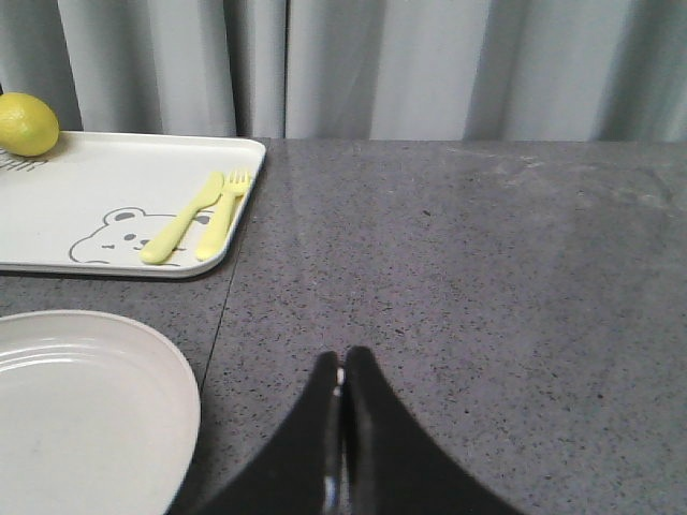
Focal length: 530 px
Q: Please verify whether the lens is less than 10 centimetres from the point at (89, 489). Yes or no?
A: no
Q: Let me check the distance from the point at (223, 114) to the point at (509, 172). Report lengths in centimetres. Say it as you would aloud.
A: thirty-five centimetres
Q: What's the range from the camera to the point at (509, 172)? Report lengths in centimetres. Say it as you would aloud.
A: sixty centimetres
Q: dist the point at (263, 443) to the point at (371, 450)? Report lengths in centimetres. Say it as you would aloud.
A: twenty-three centimetres
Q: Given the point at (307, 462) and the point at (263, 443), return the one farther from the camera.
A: the point at (263, 443)
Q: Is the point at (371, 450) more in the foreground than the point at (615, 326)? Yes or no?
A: yes
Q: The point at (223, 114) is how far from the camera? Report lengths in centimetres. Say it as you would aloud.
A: sixty-six centimetres
